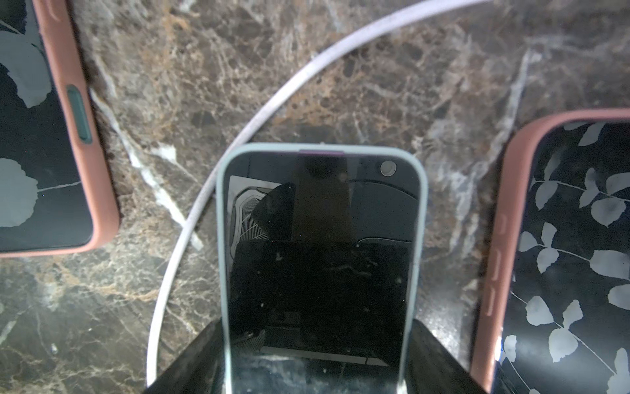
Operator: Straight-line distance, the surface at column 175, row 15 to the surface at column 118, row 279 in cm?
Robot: 11.5 centimeters
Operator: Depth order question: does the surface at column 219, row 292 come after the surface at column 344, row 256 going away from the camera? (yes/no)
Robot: yes
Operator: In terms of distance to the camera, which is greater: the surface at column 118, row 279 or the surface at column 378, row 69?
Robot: the surface at column 118, row 279
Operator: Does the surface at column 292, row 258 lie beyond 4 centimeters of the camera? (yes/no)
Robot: yes
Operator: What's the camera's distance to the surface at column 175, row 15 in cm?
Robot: 8.5 centimeters
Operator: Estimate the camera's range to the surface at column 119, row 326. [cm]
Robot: 11.5 centimeters
